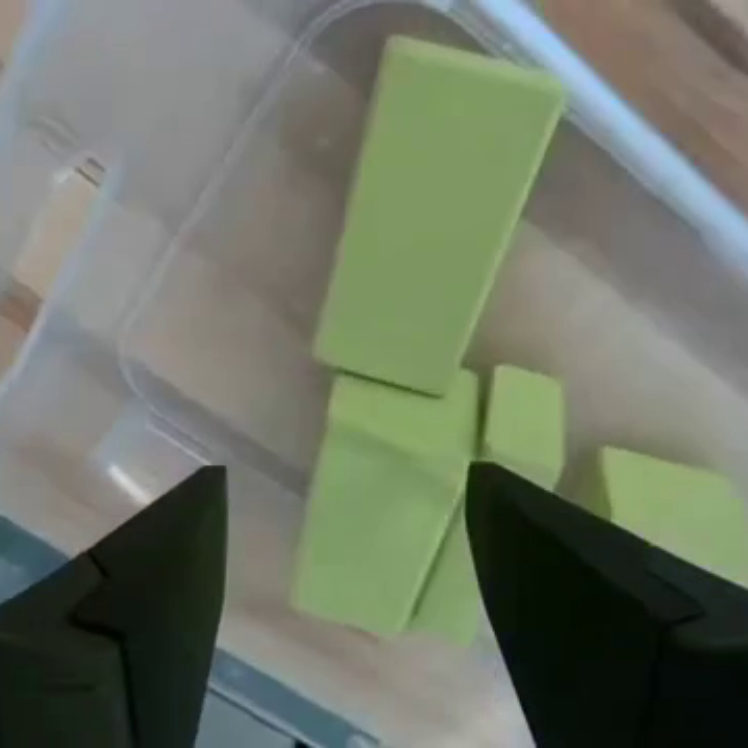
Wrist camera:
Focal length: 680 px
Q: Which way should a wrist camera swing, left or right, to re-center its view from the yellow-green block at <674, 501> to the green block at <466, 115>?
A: left
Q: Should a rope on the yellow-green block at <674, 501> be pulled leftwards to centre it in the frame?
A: yes
